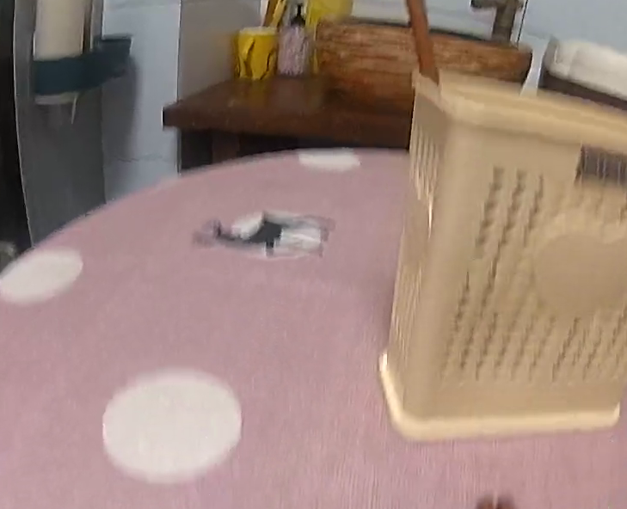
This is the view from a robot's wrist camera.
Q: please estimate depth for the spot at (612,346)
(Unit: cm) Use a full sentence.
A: The distance from the camera to the spot at (612,346) is 21.8 centimetres.
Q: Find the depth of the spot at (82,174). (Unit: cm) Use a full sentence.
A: Seen from the camera, the spot at (82,174) lies at a depth of 90.8 centimetres.
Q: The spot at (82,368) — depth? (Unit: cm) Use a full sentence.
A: The spot at (82,368) appears at a camera distance of 27.3 centimetres.
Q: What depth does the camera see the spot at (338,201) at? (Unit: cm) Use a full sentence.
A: The spot at (338,201) is at a depth of 48.3 centimetres.
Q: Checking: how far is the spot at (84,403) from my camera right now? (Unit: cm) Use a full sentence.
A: In camera coordinates, the spot at (84,403) has a depth of 24.9 centimetres.
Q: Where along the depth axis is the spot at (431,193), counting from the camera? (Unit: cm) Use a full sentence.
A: Looking through the camera, the spot at (431,193) is about 19.5 centimetres away.
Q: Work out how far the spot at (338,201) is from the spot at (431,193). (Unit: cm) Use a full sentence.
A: In the real scene, the spot at (338,201) and the spot at (431,193) are separated by 29.0 centimetres, point to point.
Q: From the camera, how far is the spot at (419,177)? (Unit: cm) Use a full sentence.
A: Along the camera's viewing axis, the spot at (419,177) is 21.2 centimetres out.
